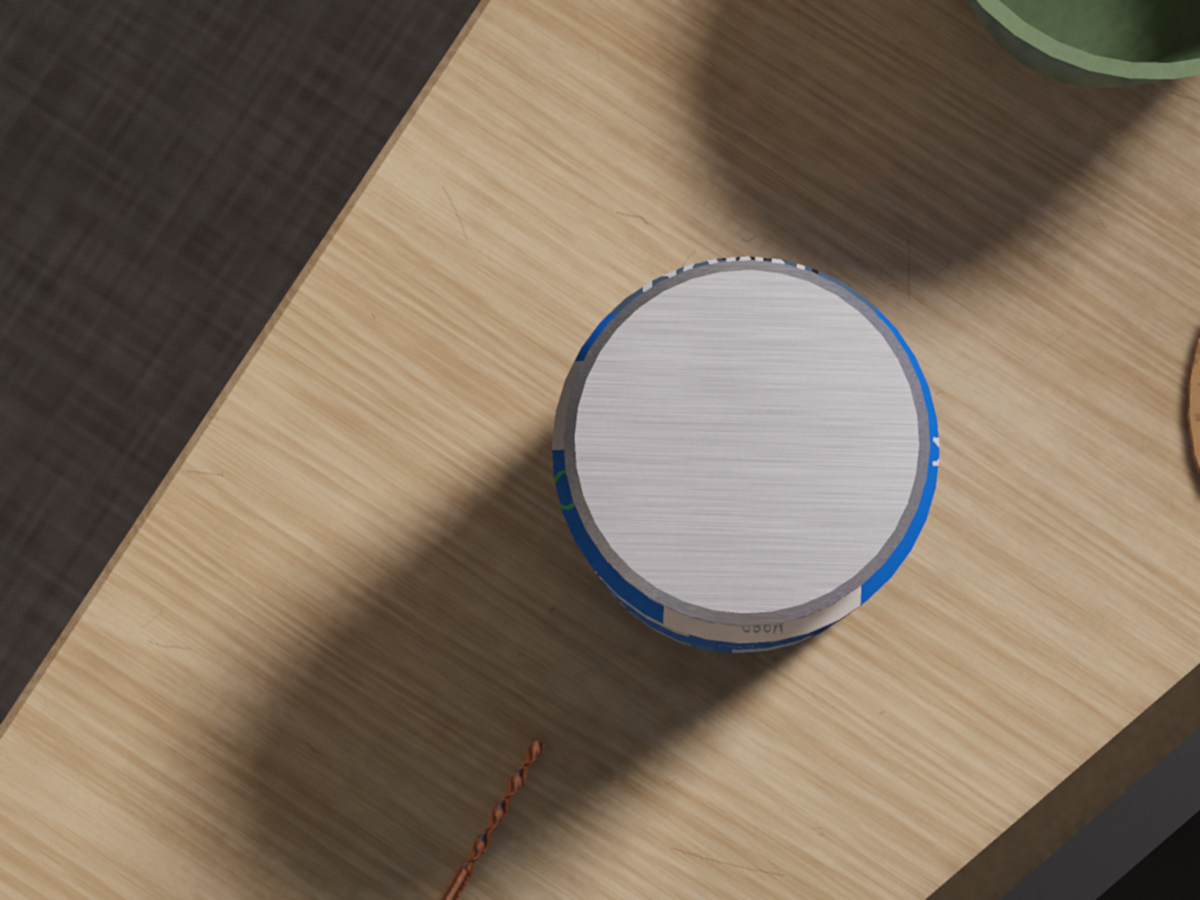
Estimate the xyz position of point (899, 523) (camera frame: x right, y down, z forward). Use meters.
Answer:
(0.051, 0.013, 0.673)

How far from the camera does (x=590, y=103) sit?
0.816 meters

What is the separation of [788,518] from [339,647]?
164mm

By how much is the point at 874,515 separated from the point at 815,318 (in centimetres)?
3.5

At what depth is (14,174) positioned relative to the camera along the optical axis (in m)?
1.610

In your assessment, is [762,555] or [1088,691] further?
[1088,691]

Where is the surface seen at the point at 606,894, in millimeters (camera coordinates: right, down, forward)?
(1, 91, 805)

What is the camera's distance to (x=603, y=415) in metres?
0.675

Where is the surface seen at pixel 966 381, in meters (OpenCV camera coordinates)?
(0.075, -0.014, 0.810)

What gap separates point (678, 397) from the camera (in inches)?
26.57

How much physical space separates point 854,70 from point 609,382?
0.535 ft

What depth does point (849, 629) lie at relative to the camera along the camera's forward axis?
807 mm

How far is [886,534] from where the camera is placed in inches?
26.47

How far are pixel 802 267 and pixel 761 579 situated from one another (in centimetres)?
6.0

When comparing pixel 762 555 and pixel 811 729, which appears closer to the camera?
pixel 762 555

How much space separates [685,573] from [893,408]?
0.045 meters

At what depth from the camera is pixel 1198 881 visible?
2.621 feet

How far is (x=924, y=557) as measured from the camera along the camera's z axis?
2.650 ft

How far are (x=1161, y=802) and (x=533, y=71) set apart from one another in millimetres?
223

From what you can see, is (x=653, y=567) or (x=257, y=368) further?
(x=257, y=368)

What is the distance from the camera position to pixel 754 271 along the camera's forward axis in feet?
2.218
